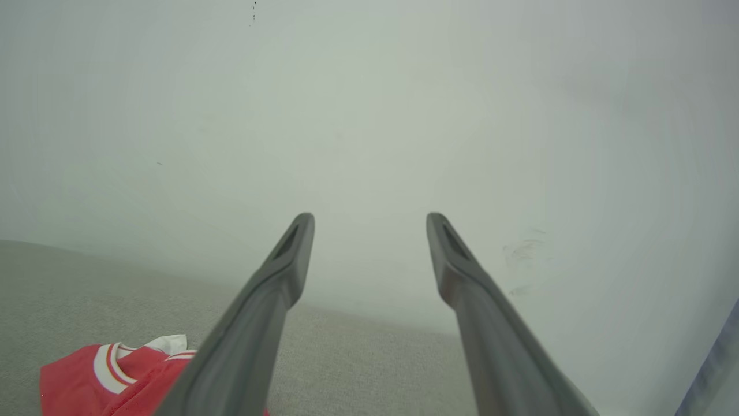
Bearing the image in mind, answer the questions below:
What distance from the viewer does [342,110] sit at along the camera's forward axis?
1.925 ft

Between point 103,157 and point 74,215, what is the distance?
7.42 inches

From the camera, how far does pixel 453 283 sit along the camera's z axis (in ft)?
0.27

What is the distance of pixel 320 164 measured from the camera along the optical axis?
2.008 ft

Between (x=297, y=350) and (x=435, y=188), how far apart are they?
1.320 ft

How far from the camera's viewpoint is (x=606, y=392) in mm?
670

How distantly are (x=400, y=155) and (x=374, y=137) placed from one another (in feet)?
0.22

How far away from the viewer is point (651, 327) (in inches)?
24.73

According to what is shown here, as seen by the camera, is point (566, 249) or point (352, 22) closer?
point (352, 22)

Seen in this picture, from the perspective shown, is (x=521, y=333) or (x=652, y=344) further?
(x=652, y=344)

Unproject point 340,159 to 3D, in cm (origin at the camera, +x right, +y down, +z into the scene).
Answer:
(-6.0, -9.9, 60.6)

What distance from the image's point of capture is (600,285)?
0.62m

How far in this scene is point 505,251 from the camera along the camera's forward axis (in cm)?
61.6

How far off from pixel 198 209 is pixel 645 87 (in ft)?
3.21

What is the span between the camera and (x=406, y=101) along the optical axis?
573mm

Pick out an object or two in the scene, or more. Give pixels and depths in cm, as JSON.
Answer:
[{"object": "garment", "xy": [116, 375], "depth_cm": 24.8}]

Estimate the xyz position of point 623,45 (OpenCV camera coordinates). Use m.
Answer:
(0.487, -0.304, 0.515)

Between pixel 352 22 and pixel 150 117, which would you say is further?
pixel 150 117
